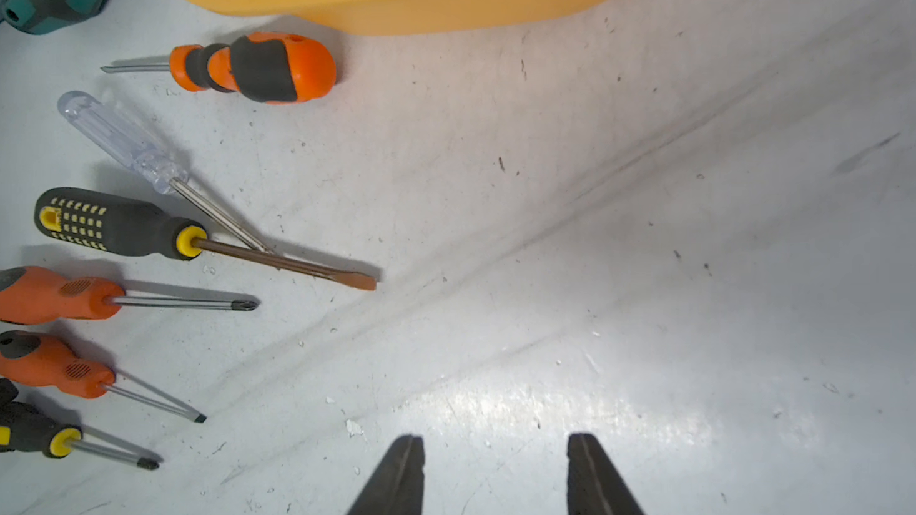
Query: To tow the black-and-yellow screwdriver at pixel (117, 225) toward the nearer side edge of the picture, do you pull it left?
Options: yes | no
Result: yes
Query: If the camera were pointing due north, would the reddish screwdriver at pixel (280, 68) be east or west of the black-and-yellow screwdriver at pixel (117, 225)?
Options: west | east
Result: east
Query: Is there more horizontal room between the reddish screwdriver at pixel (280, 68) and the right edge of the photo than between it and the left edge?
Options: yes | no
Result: yes
